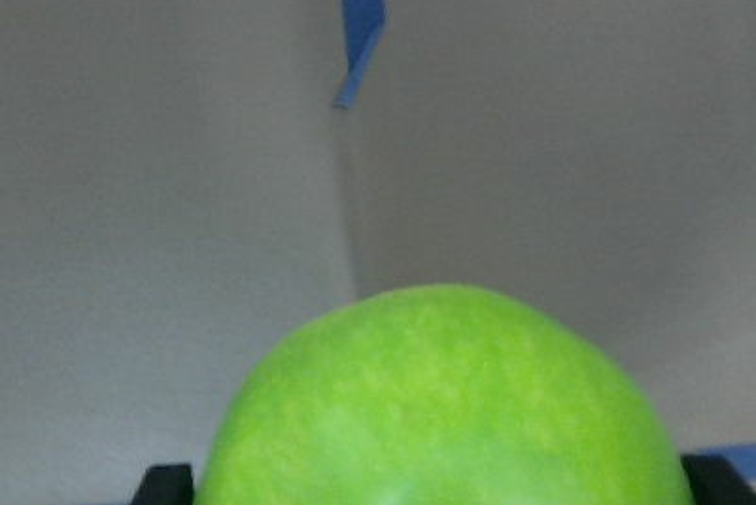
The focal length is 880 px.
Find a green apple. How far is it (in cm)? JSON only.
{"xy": [435, 458], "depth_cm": 13.1}
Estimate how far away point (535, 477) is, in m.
0.130
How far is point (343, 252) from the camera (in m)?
0.208
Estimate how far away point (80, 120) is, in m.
0.205
